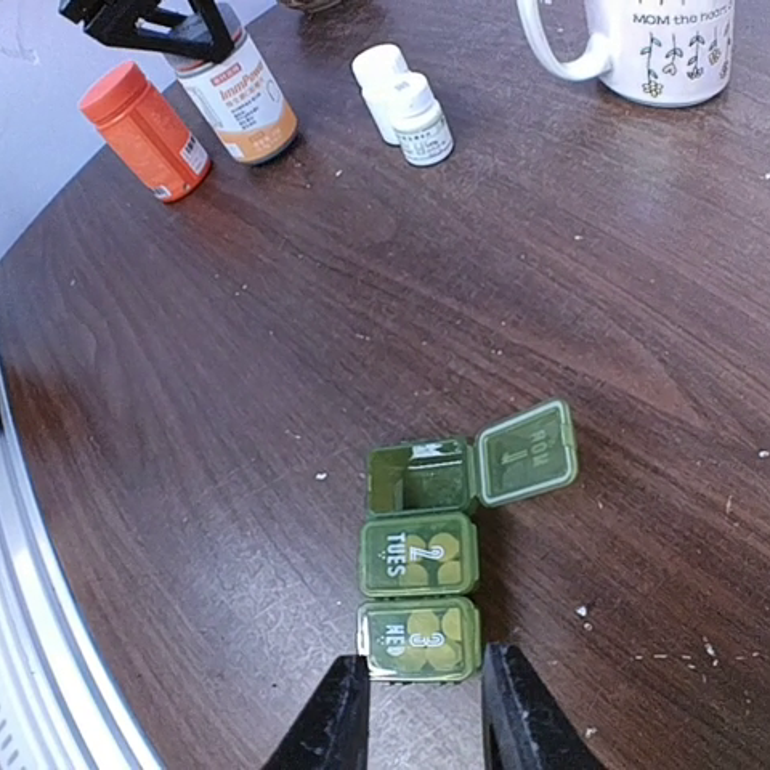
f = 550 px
Of the pill box at [413, 640] and the small white bottle at [413, 108], which would the gripper's fingertips have to travel farther to reach?
(A) the small white bottle
(B) the pill box
-> (A) the small white bottle
If the robot picked up the small white bottle at [413, 108], would it need to carry it left or right to reach the mug at [658, 52]?
(A) right
(B) left
-> (A) right
For moving the mug at [658, 52] to the pill box at [413, 640], state the direction in the image: up or down.
(A) up
(B) down
-> (B) down
